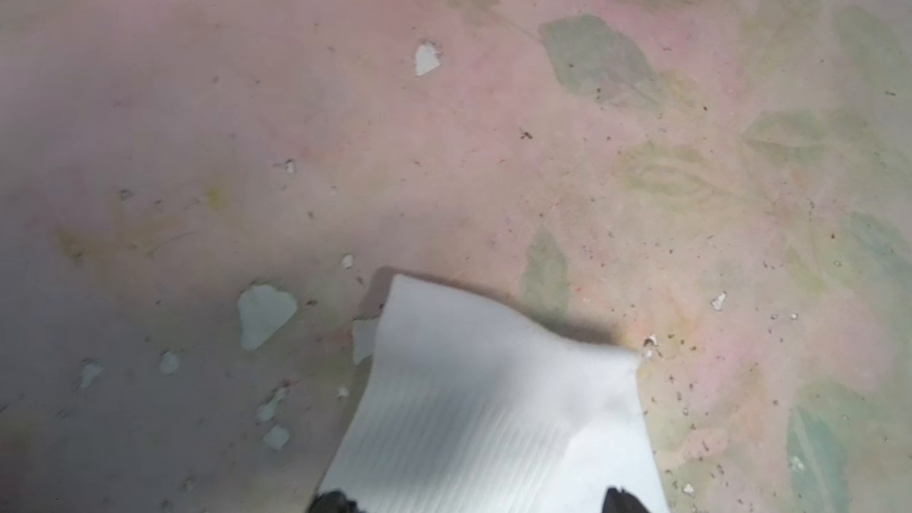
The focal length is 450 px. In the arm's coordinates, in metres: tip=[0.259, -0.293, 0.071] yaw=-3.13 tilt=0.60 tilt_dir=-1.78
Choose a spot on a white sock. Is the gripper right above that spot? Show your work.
White sock: pixel (490, 400)
Spot straight below the gripper: (456, 421)
Gap right in the image ≈ 0.011 m
Gap up in the image ≈ 0.007 m
Image right, in the arm's axes = (cos(yaw), sin(yaw)) = (cos(-3.13), sin(-3.13)) = (-1.000, -0.012)
Image up, in the arm's axes = (-sin(yaw), cos(yaw)) = (0.012, -1.000)
Move = gap right × image right + gap up × image up = 0.011 × (-1.000, -0.012) + 0.007 × (0.012, -1.000) = (-0.011, -0.007) m
New position = tip + move = (0.259, -0.293) + (-0.011, -0.007) = (0.248, -0.300) m
Length of the move = √((-0.011)² + (-0.007)²) = 0.013 m
Lined up (within 0.02 m)? 0.013 < 0.02, so yes
